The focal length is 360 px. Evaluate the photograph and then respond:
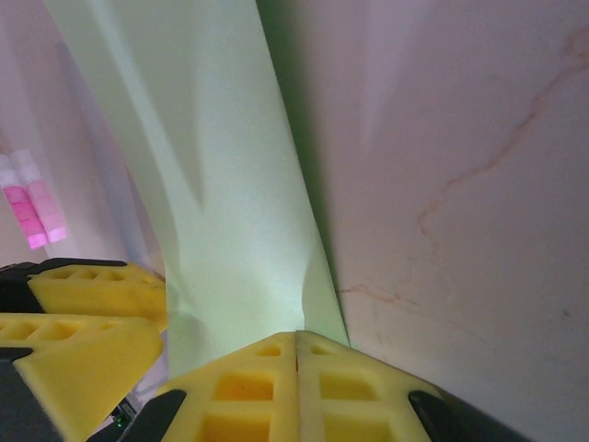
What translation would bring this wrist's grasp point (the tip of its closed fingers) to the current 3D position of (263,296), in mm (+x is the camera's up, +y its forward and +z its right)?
(13, 3, -9)

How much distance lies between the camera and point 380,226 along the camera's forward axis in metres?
0.06

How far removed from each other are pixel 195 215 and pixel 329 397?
0.07 m

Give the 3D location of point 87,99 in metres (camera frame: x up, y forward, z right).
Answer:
(0.054, 0.159, -0.091)

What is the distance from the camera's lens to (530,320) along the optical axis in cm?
4.8

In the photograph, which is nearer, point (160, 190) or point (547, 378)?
point (547, 378)

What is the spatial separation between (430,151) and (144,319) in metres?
0.12

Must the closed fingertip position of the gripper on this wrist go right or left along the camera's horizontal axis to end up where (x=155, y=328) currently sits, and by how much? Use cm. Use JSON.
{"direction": "left", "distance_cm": 5.1}

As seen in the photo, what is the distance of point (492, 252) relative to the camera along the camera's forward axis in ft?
0.16

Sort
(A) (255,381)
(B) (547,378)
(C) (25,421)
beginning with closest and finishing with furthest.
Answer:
1. (B) (547,378)
2. (A) (255,381)
3. (C) (25,421)

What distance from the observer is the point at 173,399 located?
0.06m

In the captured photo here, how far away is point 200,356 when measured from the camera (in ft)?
0.51

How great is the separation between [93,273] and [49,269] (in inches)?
0.76

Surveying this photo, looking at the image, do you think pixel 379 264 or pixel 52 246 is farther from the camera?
pixel 52 246

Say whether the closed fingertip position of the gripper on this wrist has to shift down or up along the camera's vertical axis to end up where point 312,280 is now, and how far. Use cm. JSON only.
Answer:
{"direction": "up", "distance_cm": 2.1}

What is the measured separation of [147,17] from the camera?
9.3cm

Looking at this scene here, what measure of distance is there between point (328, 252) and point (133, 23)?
0.08 meters

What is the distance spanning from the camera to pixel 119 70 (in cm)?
11.8

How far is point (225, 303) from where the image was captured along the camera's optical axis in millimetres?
118

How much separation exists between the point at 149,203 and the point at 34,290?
66 millimetres

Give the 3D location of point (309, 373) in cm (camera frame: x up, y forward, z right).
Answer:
(-2.9, 6.9, 0.3)

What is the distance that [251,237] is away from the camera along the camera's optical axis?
9.1 cm

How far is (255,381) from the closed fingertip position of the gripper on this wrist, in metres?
0.02

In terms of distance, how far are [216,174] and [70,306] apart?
4.20 inches

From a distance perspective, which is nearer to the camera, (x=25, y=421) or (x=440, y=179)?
(x=440, y=179)

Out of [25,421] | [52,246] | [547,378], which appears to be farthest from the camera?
[52,246]

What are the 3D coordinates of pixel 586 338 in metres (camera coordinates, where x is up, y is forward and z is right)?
(-0.014, 0.044, 0.036)
